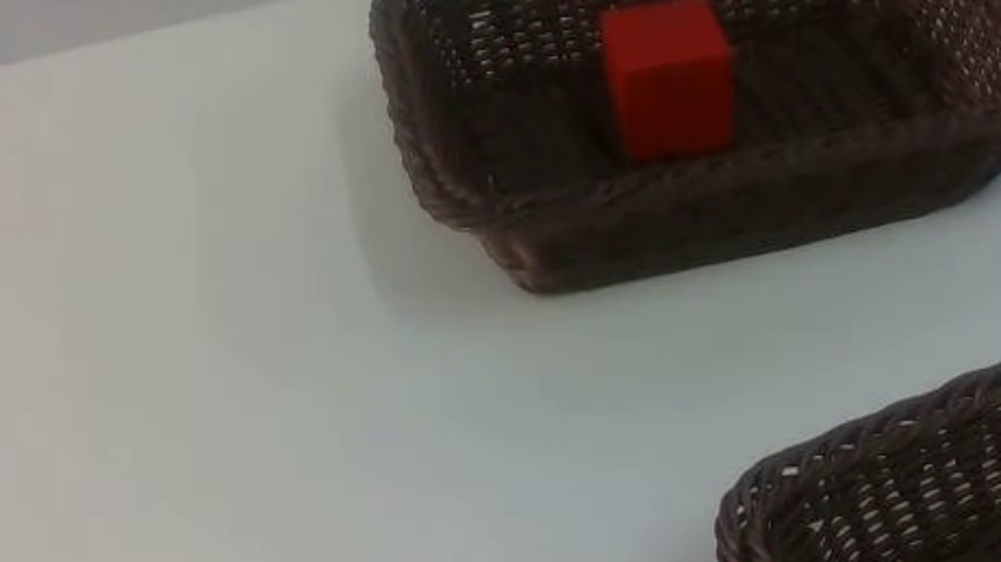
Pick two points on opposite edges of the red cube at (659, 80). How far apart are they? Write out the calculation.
Actual size ≈ 5.3 cm
Opposite edges: (611, 89), (731, 69)
Apparent size = √((731 - 611)² + (89 - 69)²) = 122 px
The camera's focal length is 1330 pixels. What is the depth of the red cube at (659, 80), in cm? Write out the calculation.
Depth = focal length · actual size / apparent size = 1330 · 5.3 / 122 = 57.8 cm
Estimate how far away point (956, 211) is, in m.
0.602
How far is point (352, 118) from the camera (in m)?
0.666
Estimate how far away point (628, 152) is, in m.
0.600
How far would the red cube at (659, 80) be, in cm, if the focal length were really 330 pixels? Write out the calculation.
Depth = focal length · actual size / apparent size = 330 · 5.3 / 122 = 14.3 cm
